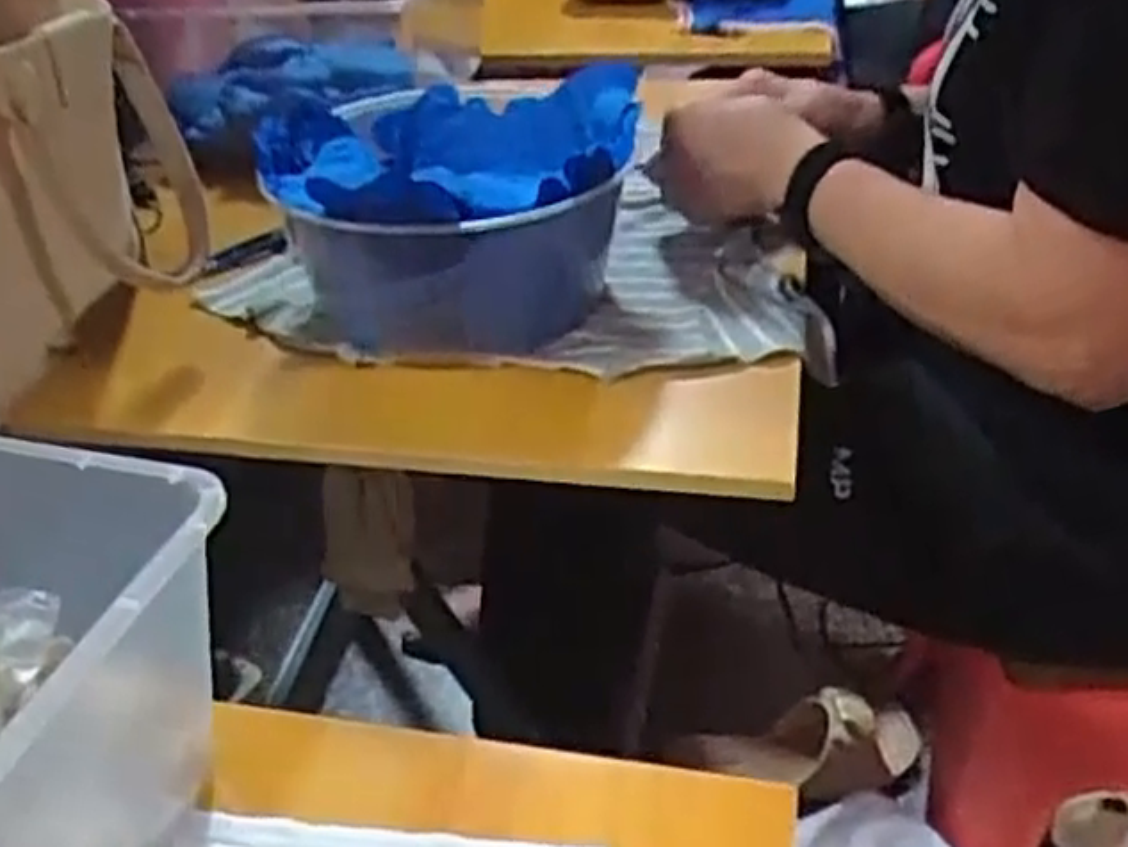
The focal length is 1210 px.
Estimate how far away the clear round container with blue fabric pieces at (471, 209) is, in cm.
76.0
